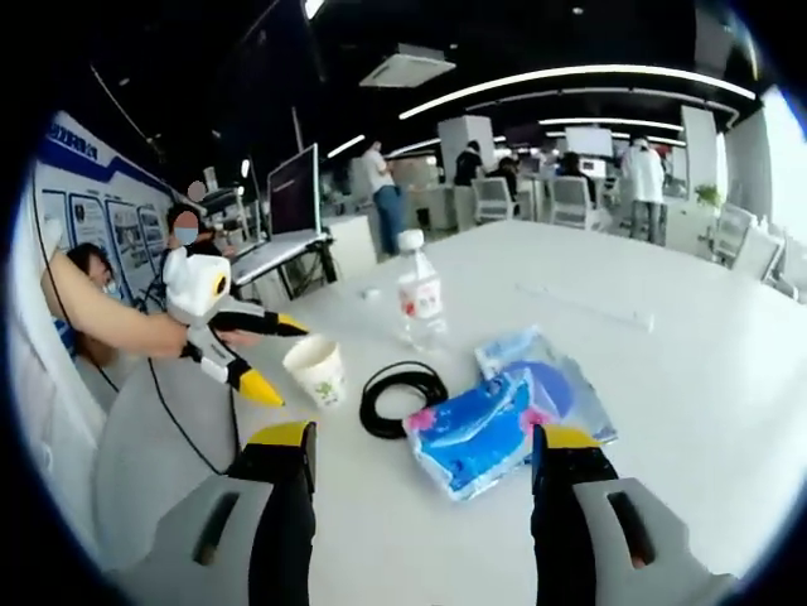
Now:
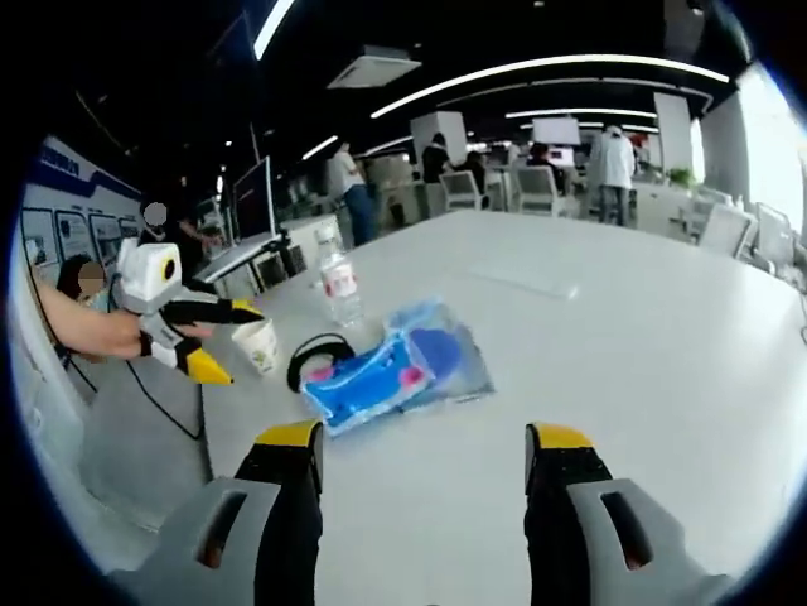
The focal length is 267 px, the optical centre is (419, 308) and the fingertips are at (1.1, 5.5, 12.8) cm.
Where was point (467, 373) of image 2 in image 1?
[585, 415]
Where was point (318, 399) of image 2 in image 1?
[429, 455]
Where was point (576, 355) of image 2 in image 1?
[671, 392]
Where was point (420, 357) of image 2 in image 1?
[547, 401]
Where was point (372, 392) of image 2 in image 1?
[494, 444]
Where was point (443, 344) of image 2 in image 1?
[552, 380]
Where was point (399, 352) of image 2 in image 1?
[520, 395]
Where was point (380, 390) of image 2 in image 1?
[502, 442]
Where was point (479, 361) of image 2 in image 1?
[596, 401]
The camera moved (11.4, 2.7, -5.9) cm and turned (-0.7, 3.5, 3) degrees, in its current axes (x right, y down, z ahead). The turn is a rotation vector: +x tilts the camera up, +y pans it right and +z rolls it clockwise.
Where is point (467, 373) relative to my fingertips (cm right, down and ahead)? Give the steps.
Same point in image 1: (585, 415)
Lens distortion: too large to triangulate
Depth ≈ 30.3 cm
Right of the camera ≈ 5.6 cm
Down from the camera ≈ 7.6 cm
From the fingertips = (right, down, depth) − fingertips = (5.6, 7.6, 30.3) − (1.1, 5.5, 12.8) = (4.5, 2.1, 17.5) cm
Is that point where the fingertips would close? no
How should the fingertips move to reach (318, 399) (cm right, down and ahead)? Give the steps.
Same point in image 1: (429, 455)
Lens distortion: too large to triangulate
Depth ≈ 26.0 cm
Right of the camera ≈ -10.8 cm
Down from the camera ≈ 9.8 cm
From the fingertips = (right, down, depth) − fingertips = (-10.8, 9.8, 26.0) − (1.1, 5.5, 12.8) = (-11.9, 4.3, 13.2) cm
Is that point where the fingertips would close? no
